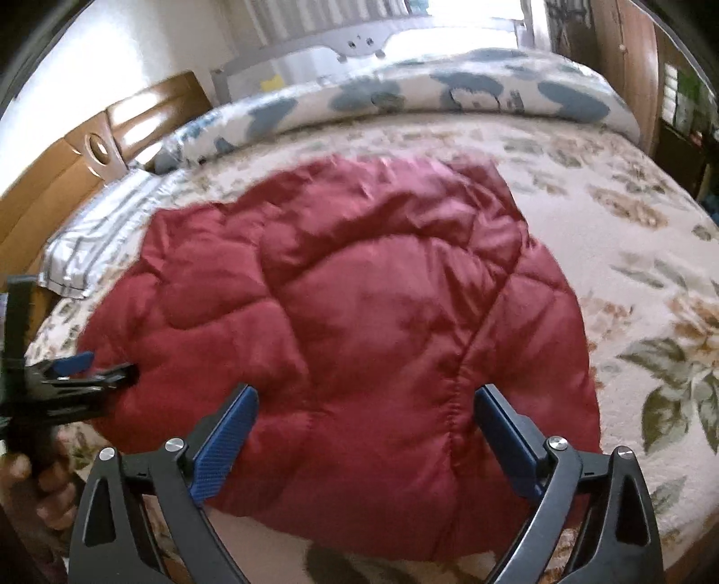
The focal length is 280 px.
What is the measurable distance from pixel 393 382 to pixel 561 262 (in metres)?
0.246

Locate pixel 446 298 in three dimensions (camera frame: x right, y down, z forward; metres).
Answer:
(0.041, -0.005, 0.136)

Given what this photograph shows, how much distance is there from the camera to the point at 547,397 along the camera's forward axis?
0.098 metres

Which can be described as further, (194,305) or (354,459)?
(194,305)

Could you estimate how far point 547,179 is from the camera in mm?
354

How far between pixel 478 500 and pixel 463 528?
0.045ft

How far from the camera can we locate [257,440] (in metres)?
0.104

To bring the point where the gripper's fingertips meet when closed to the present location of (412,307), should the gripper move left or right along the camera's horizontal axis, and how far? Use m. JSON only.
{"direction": "right", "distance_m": 0.021}

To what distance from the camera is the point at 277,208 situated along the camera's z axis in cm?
21.1

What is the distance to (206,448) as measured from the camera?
67 mm

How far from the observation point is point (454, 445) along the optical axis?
0.102 meters

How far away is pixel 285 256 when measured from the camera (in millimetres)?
159

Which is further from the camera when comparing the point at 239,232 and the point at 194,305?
the point at 239,232

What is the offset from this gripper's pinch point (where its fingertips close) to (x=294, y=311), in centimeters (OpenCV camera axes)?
(-3.7, -3.5, 0.7)

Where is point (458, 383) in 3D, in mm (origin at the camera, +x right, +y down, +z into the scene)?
(42, 34, 117)

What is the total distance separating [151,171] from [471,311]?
4.747 ft

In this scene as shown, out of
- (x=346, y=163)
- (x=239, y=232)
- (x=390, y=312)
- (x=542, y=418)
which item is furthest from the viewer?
(x=346, y=163)

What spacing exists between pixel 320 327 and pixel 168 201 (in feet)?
3.061

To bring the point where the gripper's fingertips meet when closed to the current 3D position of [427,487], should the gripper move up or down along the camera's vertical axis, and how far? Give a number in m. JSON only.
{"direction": "down", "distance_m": 0.033}

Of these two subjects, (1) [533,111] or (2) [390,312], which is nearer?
(2) [390,312]

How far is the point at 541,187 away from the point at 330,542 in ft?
1.594

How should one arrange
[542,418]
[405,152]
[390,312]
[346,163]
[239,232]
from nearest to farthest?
1. [542,418]
2. [390,312]
3. [239,232]
4. [346,163]
5. [405,152]

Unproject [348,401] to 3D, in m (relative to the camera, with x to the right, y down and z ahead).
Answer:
(-0.007, 0.038, 0.110)

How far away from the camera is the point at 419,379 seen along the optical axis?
0.114 m

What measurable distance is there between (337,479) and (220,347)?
0.279 feet

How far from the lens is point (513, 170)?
0.384m

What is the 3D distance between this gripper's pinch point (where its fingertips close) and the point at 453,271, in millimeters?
76
